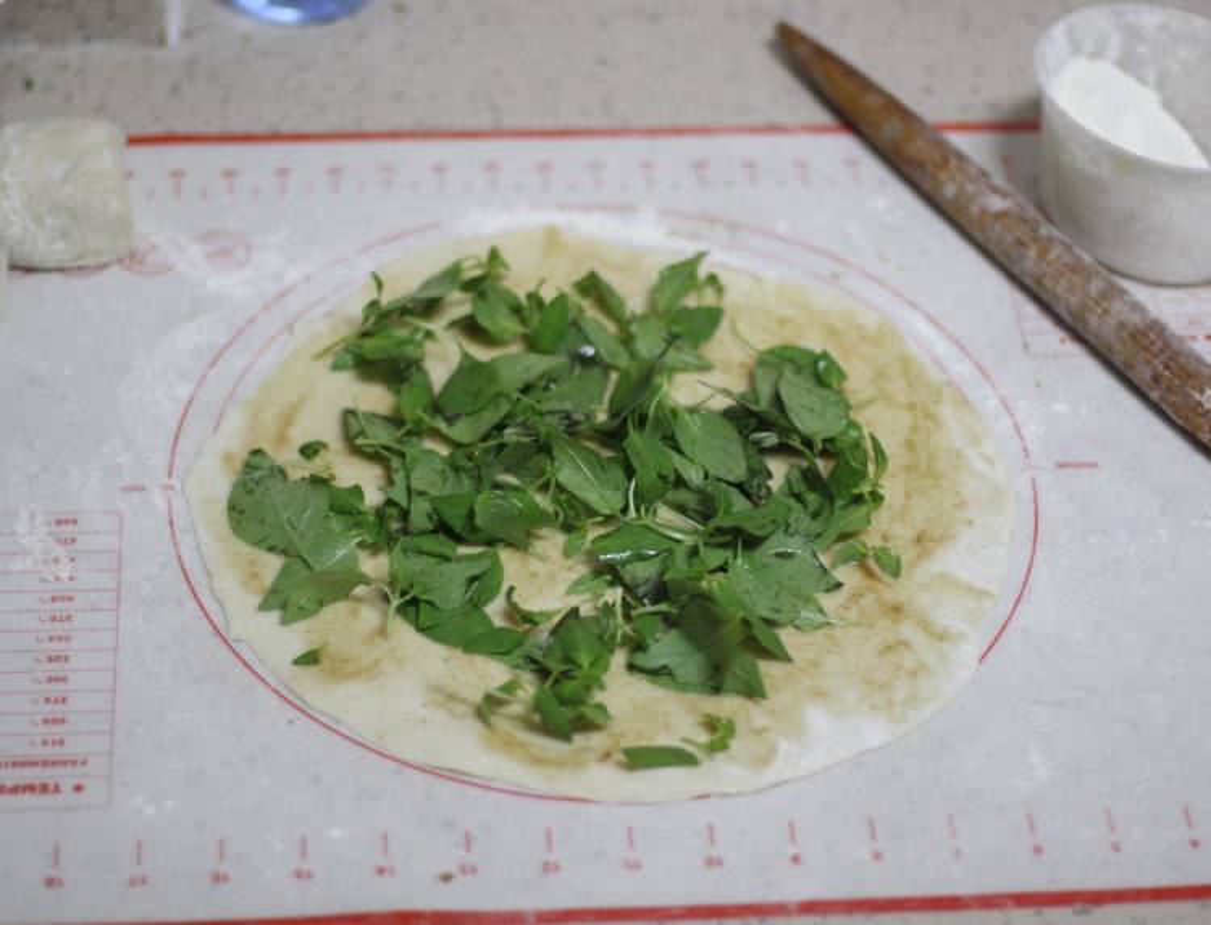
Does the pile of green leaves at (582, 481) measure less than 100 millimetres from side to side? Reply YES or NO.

NO

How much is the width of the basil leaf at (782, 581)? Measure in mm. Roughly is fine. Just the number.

31

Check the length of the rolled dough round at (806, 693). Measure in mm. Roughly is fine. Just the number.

288

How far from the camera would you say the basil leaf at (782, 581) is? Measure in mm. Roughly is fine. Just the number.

774

